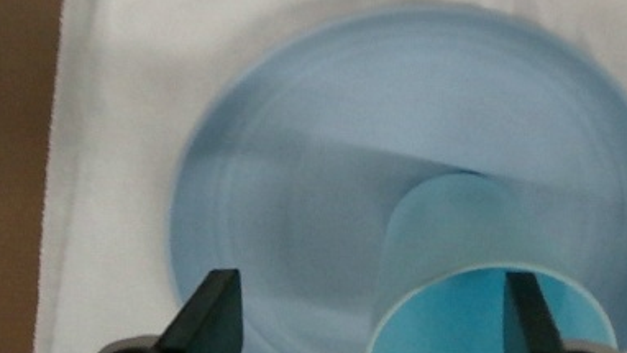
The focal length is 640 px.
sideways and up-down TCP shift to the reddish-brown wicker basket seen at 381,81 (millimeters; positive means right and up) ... No reddish-brown wicker basket in view
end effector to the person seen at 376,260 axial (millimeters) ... Can't see any person
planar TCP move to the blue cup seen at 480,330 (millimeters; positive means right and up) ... +35, -32
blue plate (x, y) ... 306,173
